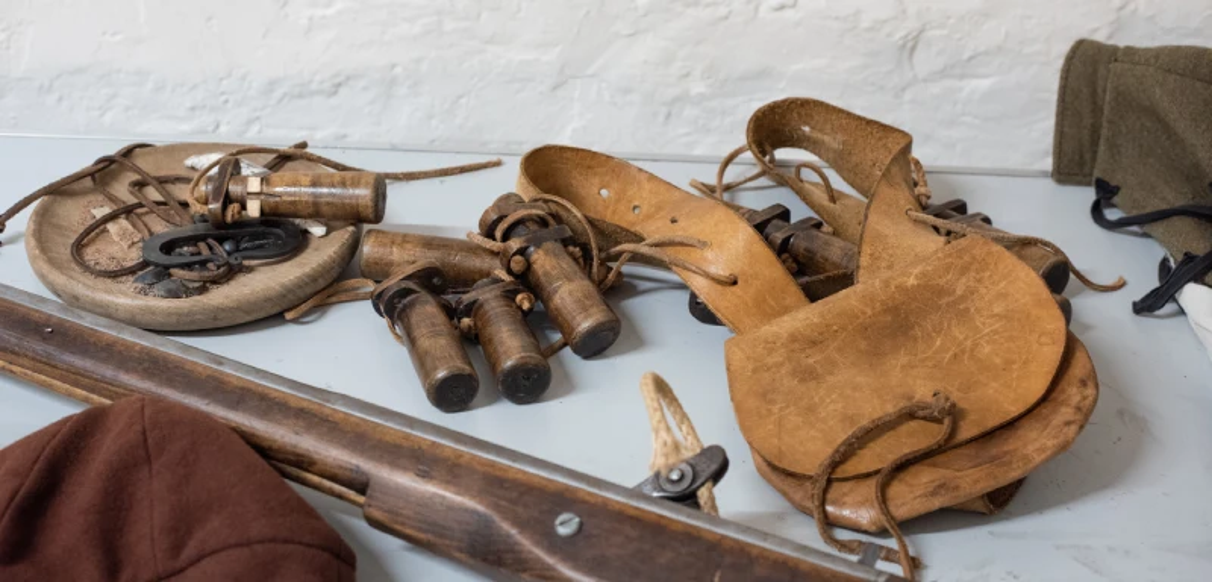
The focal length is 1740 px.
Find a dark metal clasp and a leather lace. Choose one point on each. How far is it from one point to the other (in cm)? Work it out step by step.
Dark metal clasp: at (228, 238), depth ≈ 100.2 cm
Leather lace: at (1012, 240), depth ≈ 97.1 cm
Offset across the image ≈ 44.5 cm
Depth offset = 100.2 - 97.1 = 3.1 cm
Straight-line distance = sqrt(offset across the image^2 + depth offset^2) = sqrt(44.5^2 + 3.1^2) = 44.6 cm
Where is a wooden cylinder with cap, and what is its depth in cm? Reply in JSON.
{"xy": [311, 194], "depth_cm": 99.9}
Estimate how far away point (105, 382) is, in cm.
86.7
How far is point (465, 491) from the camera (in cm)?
79.8
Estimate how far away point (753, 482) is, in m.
0.88
